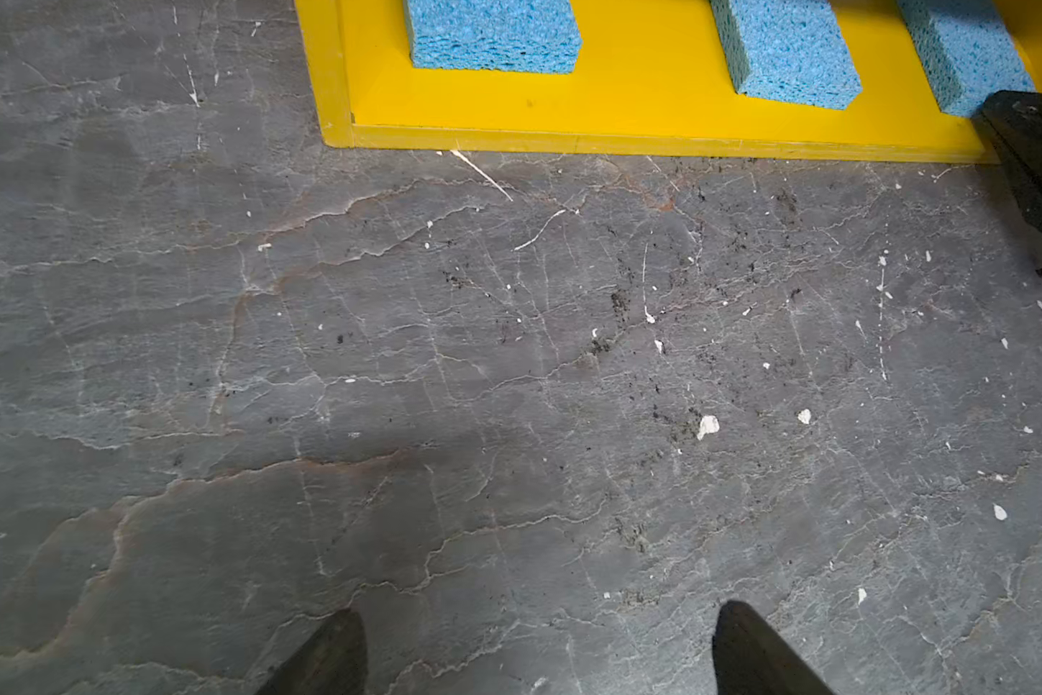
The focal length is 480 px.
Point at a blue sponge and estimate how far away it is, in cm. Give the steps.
Position in the image: (488, 11)
Edges: (406, 14), (572, 14)
Apparent size = 572 - 406 = 166 px
Real size: about 7.5 cm
Depth = focal length * real size / apparent size = 480 * 7.5 / 166 = 21.7 cm
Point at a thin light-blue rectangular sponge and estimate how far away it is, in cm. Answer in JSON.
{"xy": [785, 50], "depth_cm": 26.1}
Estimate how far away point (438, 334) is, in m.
0.189
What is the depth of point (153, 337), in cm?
16.3
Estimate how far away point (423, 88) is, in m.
0.209
